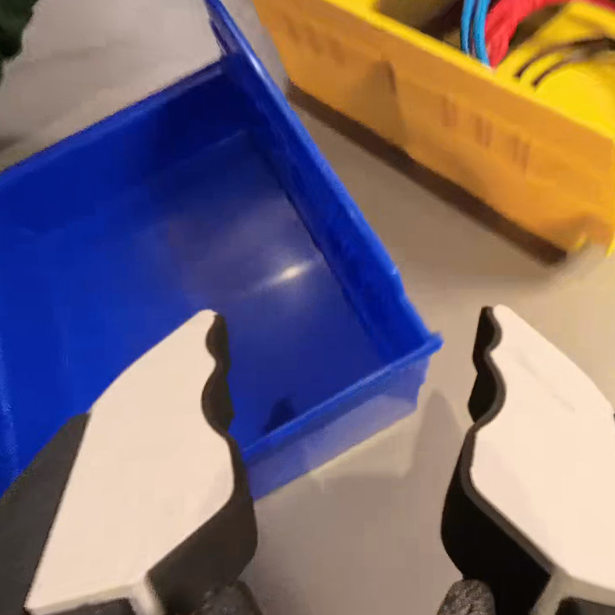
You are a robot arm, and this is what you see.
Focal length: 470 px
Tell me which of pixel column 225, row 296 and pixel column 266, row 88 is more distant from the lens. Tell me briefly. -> Farther: pixel column 225, row 296
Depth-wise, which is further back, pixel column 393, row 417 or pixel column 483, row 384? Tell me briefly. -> Pixel column 393, row 417.
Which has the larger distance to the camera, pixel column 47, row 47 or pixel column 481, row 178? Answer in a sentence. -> That would be pixel column 47, row 47.
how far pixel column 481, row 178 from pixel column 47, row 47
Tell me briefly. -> 474 mm or so.
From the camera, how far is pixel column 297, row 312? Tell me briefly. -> Roughly 299 mm from the viewpoint.
